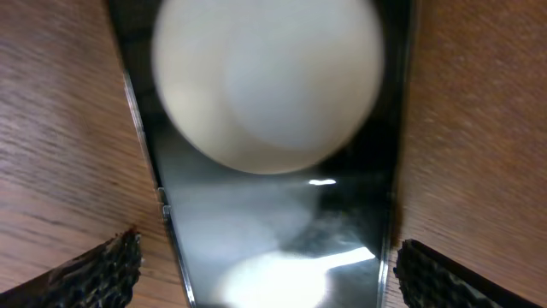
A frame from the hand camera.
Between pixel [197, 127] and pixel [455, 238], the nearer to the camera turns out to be pixel [197, 127].
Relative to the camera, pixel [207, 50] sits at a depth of 69 millimeters.
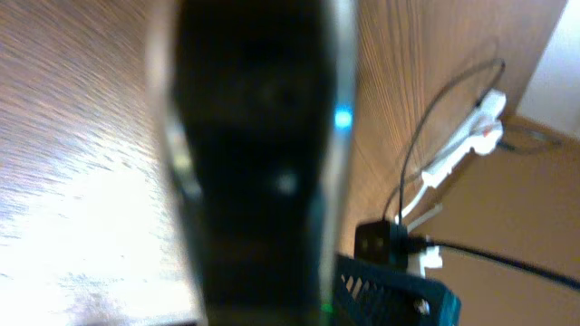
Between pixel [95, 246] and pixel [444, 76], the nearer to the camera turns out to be pixel [95, 246].
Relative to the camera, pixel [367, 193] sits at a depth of 413 millimeters.
